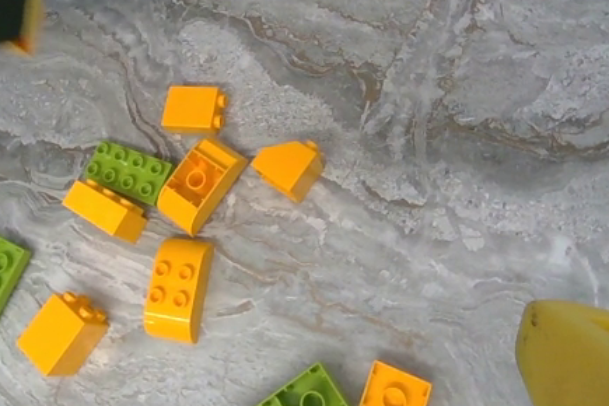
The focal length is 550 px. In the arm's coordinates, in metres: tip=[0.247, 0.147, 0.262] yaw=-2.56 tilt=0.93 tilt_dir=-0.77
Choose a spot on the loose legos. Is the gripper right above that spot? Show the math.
Loose legos: pixel (178, 289)
Going straight down, the gripper lands at: (376, 371)
Gap right in the image: about -0.113 m
Gap up in the image: about 0.049 m
Image right, in the arm's axes = (cos(yaw), sin(yaw)) = (cos(-2.56), sin(-2.56)) = (-0.836, -0.549)
Image up, in the arm's axes = (-sin(yaw), cos(yaw)) = (0.549, -0.836)
Move = gap right * image right + gap up * image up = -0.113 * (-0.836, -0.549) + 0.049 * (0.549, -0.836) = (0.121, 0.021) m
Target = tip + move = (0.247, 0.147) + (0.121, 0.021) = (0.368, 0.168) m
Length of the move = sqrt(0.121^2 + 0.021^2) = 0.123 m
Lined up (within 0.02 m)? 0.123 >= 0.02, so no
